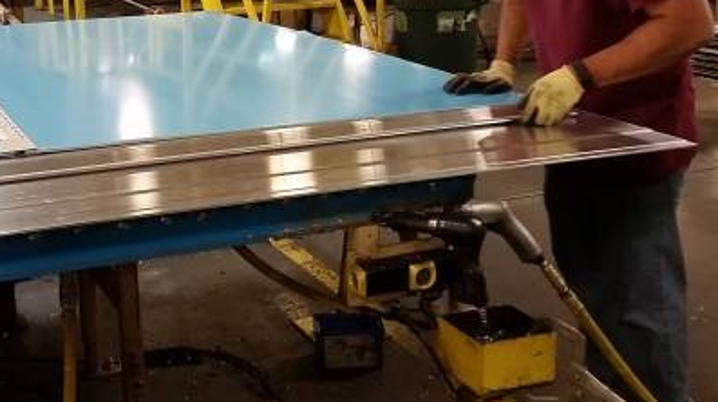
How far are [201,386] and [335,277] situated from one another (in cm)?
107

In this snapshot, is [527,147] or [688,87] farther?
[688,87]

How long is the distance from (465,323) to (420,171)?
0.37m

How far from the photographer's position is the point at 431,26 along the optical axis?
21.0 feet

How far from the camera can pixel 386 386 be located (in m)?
3.50

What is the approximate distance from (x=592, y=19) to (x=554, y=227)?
612mm

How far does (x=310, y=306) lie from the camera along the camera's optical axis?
4.13m

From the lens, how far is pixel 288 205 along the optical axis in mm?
1863

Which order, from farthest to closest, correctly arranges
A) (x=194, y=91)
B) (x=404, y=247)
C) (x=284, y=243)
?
1. (x=284, y=243)
2. (x=404, y=247)
3. (x=194, y=91)

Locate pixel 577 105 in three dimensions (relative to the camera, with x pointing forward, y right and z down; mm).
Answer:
(2559, 541, -239)

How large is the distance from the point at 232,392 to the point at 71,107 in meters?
1.44

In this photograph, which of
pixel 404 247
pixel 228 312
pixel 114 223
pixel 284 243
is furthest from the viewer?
pixel 284 243

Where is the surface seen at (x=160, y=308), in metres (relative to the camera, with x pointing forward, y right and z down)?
(4.11, -0.82, 0.45)

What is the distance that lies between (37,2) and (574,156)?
766 cm

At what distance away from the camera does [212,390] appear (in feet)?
11.3

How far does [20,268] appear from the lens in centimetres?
168

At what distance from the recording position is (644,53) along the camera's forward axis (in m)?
2.33

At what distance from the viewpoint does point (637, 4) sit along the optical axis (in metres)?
2.36

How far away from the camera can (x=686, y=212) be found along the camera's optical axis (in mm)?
5304

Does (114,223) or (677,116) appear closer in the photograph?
(114,223)

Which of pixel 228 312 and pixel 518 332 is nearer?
pixel 518 332

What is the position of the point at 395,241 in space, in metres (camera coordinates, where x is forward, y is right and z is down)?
(4.32, 0.15, 0.17)

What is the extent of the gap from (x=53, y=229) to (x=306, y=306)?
258 centimetres
